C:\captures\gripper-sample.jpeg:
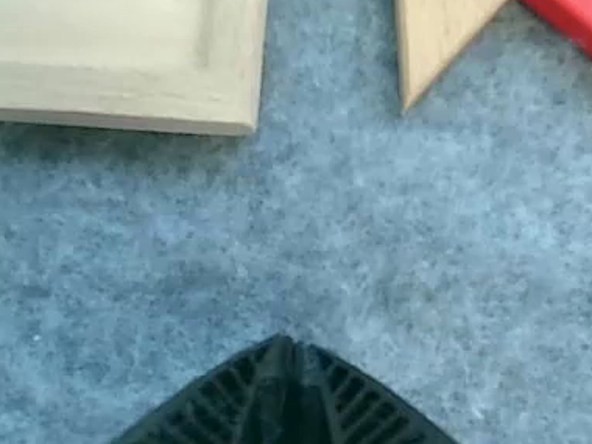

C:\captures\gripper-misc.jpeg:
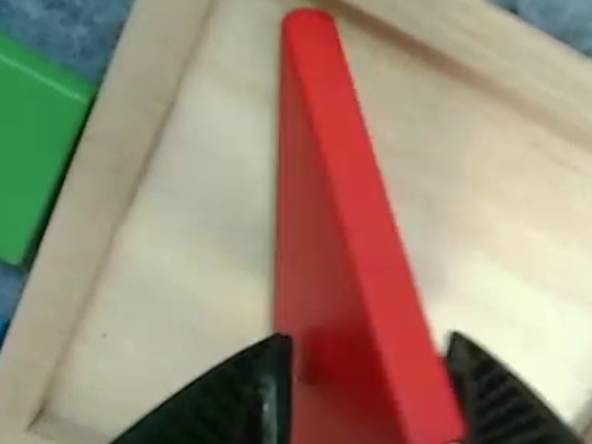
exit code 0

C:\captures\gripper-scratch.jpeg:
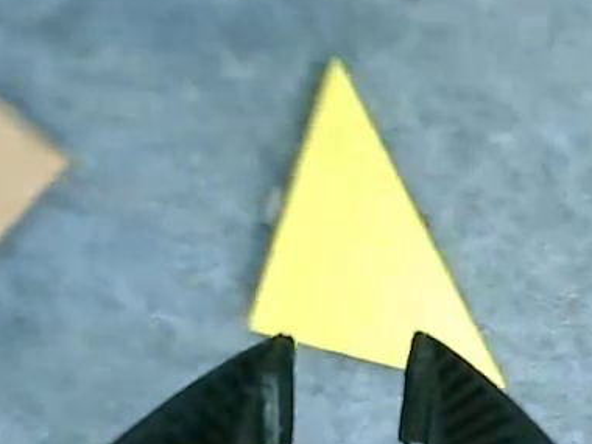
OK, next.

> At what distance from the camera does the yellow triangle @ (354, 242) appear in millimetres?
I'd say 166 millimeters.
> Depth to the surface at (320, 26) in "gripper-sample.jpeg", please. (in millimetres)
Approximately 144 millimeters.
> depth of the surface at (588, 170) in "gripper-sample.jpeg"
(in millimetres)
Approximately 136 millimeters.
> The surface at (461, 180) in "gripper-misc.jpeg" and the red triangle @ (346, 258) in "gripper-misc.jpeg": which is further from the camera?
The surface at (461, 180) in "gripper-misc.jpeg" is more distant.
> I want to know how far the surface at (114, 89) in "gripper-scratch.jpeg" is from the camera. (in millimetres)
About 166 millimeters from the camera.
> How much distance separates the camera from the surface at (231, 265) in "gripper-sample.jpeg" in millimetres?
Close to 138 millimeters.
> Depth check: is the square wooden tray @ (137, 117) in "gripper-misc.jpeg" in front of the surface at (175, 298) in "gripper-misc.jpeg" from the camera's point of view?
yes
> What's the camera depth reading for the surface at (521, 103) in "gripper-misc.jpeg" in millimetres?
Roughly 117 millimeters.
